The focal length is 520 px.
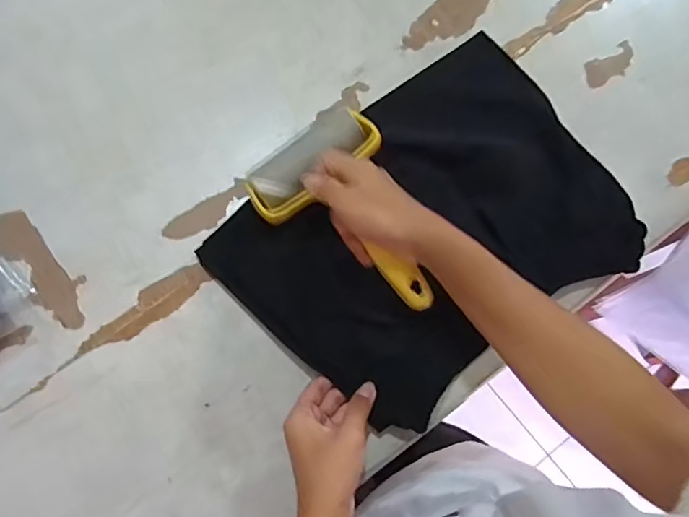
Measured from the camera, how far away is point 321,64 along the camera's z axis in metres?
0.521

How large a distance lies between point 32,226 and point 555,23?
54.1 cm

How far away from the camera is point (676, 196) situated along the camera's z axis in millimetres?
488

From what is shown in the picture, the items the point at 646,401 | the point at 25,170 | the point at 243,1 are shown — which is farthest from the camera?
the point at 243,1

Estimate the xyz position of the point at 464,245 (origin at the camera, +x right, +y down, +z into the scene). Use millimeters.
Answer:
(78, -8, 358)

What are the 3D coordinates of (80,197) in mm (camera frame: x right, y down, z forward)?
(-243, -55, 458)

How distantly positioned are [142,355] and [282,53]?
1.042 feet

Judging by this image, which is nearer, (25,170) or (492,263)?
(492,263)

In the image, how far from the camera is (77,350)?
0.423m

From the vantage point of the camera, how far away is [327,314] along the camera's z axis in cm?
43.1

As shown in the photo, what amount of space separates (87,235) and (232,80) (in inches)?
7.96

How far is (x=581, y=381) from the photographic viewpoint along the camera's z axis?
0.335m

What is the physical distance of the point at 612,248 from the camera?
456mm

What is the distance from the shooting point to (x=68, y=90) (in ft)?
1.600

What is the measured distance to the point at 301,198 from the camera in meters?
0.425

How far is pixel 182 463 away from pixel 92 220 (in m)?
0.228

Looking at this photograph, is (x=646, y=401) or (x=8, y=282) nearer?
(x=646, y=401)

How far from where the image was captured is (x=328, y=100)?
508 millimetres

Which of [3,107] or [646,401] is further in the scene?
[3,107]

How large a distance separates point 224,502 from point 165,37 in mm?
439

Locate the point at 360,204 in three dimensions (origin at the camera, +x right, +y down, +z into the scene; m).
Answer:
(0.009, -0.038, 0.375)

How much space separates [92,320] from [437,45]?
41.6cm

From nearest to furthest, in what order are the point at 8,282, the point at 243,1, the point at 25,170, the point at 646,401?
the point at 646,401, the point at 8,282, the point at 25,170, the point at 243,1
